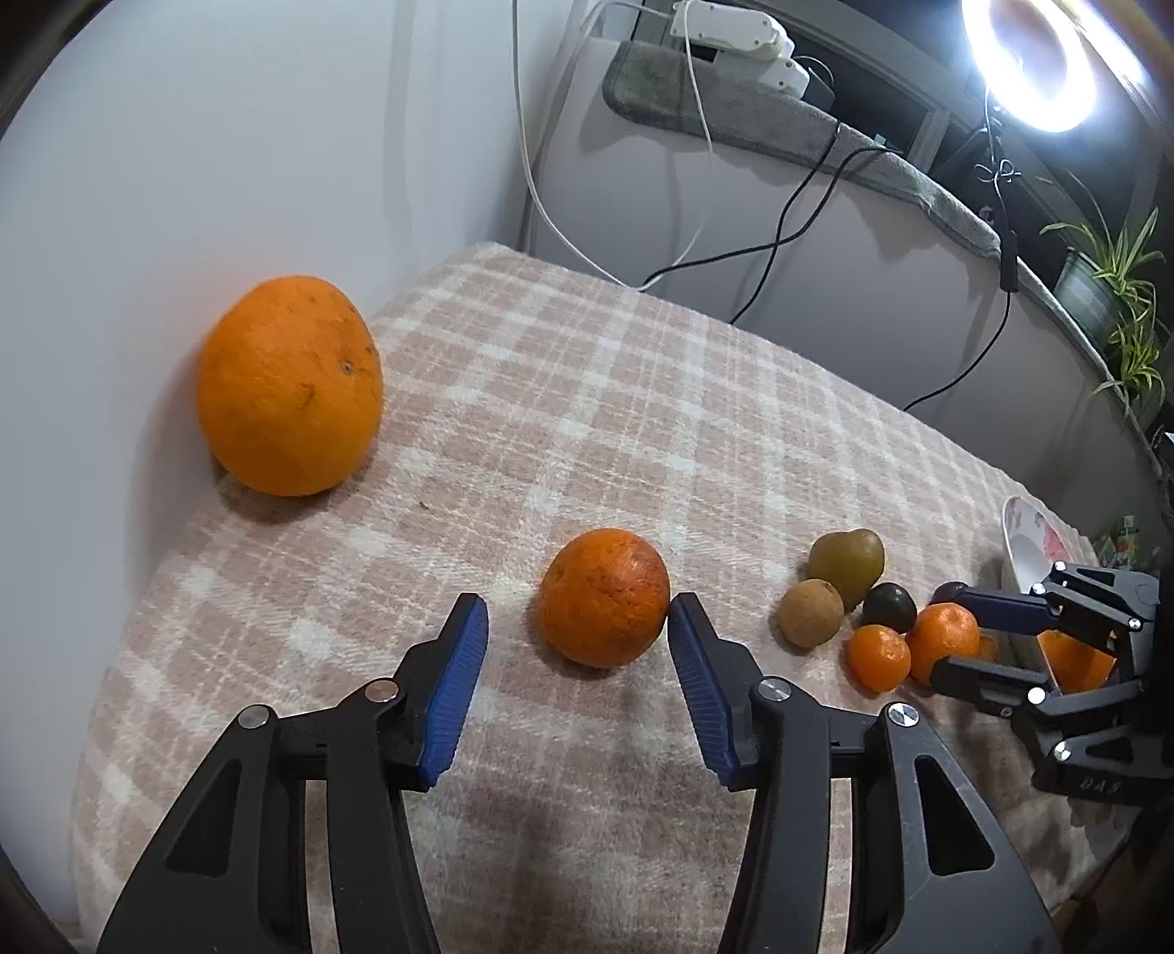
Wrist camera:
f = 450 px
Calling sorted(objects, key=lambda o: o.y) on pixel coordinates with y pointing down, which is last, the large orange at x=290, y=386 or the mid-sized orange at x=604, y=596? The mid-sized orange
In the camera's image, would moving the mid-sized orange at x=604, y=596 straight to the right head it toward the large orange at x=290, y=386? No
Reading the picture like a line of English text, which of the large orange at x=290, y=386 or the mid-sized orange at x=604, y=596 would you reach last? The mid-sized orange
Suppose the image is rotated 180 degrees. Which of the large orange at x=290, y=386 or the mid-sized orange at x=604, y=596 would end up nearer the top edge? The mid-sized orange
